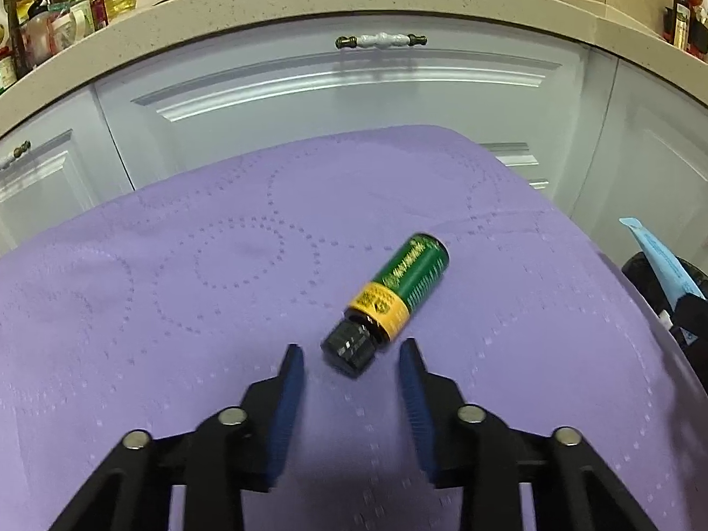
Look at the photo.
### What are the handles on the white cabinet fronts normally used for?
They are used for pulling the drawers or doors open.

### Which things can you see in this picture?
There is a small green bottle with a black cap on a purple cloth, black gripper fingers, white cabinets with handles, a speckled countertop with assorted items on it, and a dark container with something light blue at its edge.

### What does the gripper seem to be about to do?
Pick up the small bottle

### To grasp the small green bottle at (394, 297), what opening width is needed? Round it.
2cm

